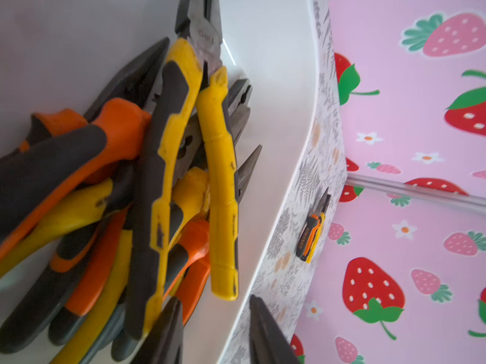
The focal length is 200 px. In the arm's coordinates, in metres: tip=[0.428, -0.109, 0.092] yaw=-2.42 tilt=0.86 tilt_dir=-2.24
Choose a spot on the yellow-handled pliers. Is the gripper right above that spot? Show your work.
Yellow-handled pliers: at (195, 76)
Where the gripper would land: (167, 262)
Error right in the picture ≈ 0.010 m
Error up in the picture ≈ 0.093 m
Picture right, in the arm's axes = (cos(yaw), sin(yaw)) = (cos(-2.42), sin(-2.42)) = (-0.751, -0.661)
Picture up, in the arm's axes = (-sin(yaw), cos(yaw)) = (0.661, -0.751)
Move = error right * picture right + error up * picture up = 0.010 * (-0.751, -0.661) + 0.093 * (0.661, -0.751) = (0.054, -0.076) m
Goal = tip + move = (0.428, -0.109) + (0.054, -0.076) = (0.482, -0.185) m
Distance to move = sqrt(0.054^2 + (-0.076)^2) = 0.093 m
Lined up (within 0.02 m)? 0.093 >= 0.02, so no
